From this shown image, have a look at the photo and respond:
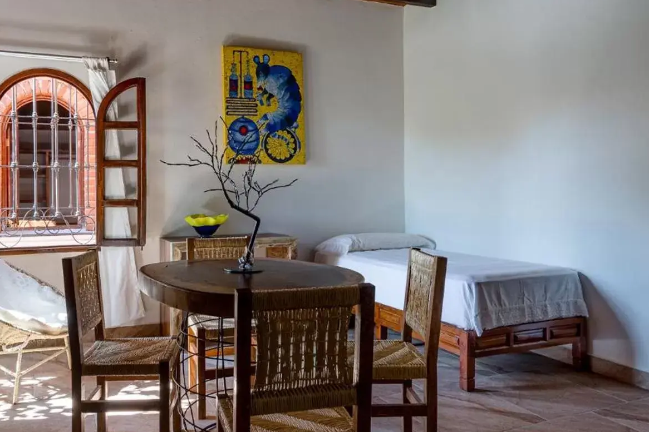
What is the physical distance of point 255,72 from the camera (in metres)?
5.08

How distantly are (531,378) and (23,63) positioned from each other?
413 cm

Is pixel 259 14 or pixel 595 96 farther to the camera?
pixel 259 14

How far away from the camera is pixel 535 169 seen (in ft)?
14.8

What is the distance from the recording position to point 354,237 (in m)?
5.14

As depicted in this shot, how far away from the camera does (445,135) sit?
5364mm

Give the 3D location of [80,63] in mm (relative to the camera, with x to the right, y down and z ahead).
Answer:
(-1860, -1165, 4421)

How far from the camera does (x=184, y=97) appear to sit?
4.82 meters

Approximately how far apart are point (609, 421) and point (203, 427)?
2.08 meters

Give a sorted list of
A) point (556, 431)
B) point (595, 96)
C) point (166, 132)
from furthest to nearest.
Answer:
point (166, 132) → point (595, 96) → point (556, 431)

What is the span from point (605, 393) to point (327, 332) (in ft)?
8.39

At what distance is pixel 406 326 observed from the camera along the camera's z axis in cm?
289

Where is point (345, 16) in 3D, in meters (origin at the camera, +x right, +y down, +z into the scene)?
(0.19, -1.84, 5.52)

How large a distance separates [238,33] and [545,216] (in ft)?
9.31

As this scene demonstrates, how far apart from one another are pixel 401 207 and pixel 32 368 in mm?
3730

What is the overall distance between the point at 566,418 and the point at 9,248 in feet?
12.4

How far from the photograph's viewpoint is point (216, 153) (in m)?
4.95

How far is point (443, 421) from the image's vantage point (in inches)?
126

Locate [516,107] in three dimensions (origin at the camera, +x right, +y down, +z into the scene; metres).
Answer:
(1.42, -0.82, 4.62)

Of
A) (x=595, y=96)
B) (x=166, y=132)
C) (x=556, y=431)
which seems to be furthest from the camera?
(x=166, y=132)

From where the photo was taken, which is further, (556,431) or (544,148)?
(544,148)

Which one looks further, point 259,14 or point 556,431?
point 259,14

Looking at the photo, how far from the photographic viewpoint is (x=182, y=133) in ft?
15.8
